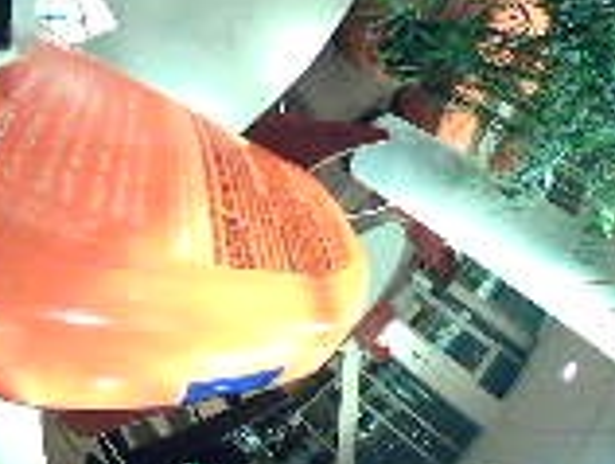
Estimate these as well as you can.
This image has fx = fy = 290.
Distance from camera: which is greater, the point at [605, 274] or the point at [313, 17]?
A) the point at [605, 274] B) the point at [313, 17]
-> A
For the log: distance between the point at [344, 107] and the point at [313, 17]?
A) 3.1 m B) 1.5 m
-> B
Is the point at [344, 107] less than 3 m away from where the picture was taken?
A) Yes B) No
-> A
Is the point at [457, 352] nearer than 2 m to the camera or not?
A) No B) Yes
-> A
How far back from the lens is the point at [321, 99]?
A) 0.4 m B) 1.6 m C) 3.1 m D) 0.8 m
-> B
Given the point at [418, 52] and the point at [188, 423], return the one closer to the camera.
A) the point at [418, 52] B) the point at [188, 423]
-> A
Estimate the true distance between the point at [605, 274] and the point at [188, 423].
A) 2.2 m B) 1.4 m
-> A
